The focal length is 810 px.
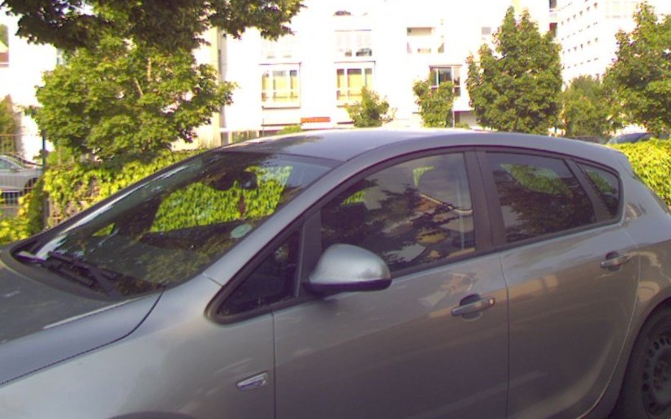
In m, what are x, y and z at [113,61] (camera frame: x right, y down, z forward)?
(-4.97, -3.24, 18.20)

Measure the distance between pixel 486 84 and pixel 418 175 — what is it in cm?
3063

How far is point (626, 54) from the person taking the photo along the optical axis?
25.8 meters

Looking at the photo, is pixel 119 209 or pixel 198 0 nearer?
pixel 119 209

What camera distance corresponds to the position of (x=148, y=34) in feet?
29.7

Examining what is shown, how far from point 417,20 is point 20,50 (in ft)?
119

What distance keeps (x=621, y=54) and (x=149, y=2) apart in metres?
20.9

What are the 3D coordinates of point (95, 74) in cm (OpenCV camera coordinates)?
(-541, -298, 1837)

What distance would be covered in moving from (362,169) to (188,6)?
24.5 ft

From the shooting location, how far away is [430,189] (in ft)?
11.3

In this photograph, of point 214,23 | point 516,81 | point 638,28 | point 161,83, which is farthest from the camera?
point 516,81

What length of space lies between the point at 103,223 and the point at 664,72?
81.3 feet

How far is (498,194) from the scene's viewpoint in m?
3.36

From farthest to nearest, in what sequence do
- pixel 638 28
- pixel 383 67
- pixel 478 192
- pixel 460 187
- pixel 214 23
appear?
pixel 383 67 > pixel 638 28 > pixel 214 23 > pixel 460 187 > pixel 478 192

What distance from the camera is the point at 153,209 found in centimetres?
370

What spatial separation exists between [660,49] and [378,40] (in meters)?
47.8

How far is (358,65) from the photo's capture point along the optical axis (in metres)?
70.7

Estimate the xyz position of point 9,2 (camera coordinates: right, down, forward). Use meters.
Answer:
(-3.45, -2.13, 8.58)

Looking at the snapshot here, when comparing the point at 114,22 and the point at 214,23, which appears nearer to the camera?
the point at 114,22

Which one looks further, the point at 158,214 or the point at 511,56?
the point at 511,56

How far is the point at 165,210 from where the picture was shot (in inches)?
149

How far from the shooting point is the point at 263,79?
7204 cm

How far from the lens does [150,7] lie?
350 inches
